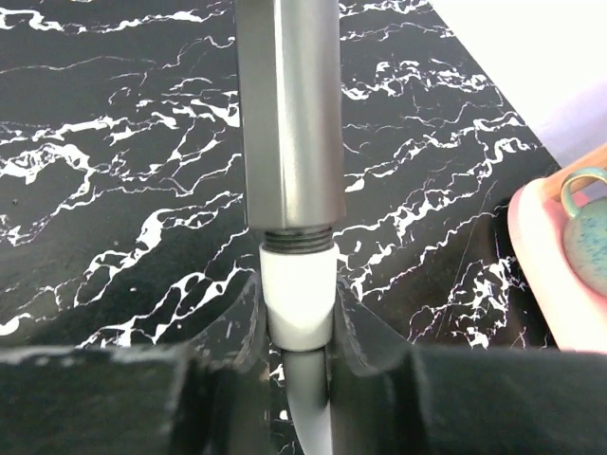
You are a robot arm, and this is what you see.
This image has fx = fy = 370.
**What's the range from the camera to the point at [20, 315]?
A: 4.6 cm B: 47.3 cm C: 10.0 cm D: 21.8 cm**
D

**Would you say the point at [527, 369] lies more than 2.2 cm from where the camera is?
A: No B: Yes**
B

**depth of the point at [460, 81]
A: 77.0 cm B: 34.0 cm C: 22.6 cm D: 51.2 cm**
D

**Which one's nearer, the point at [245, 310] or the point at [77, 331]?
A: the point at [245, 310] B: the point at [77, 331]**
A

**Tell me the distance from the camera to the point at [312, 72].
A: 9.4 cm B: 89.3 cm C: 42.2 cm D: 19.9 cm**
A

